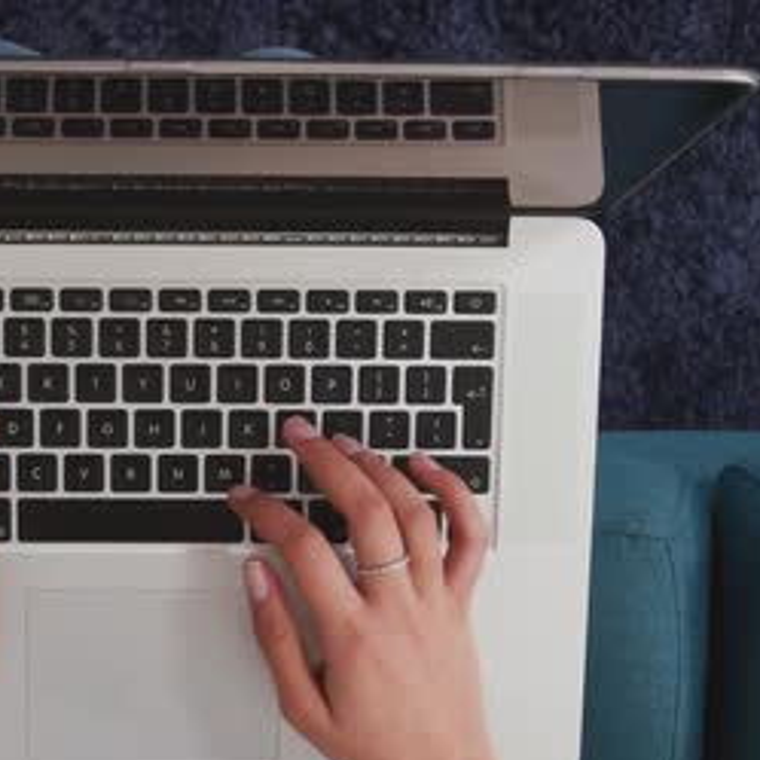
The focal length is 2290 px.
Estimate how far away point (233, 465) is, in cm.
88.7
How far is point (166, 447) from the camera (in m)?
0.886
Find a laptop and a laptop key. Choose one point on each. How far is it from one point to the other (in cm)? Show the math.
Laptop: pixel (160, 361), depth: about 88.2 cm
Laptop key: pixel (129, 520), depth: about 88.9 cm
Offset across the image: about 6.2 cm
Depth offset = 88.9 - 88.2 = 0.7 cm
Straight-line distance = sqrt(offset across the image^2 + depth offset^2) = sqrt(6.2^2 + 0.7^2) = 6.2 cm
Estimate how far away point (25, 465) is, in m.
0.884
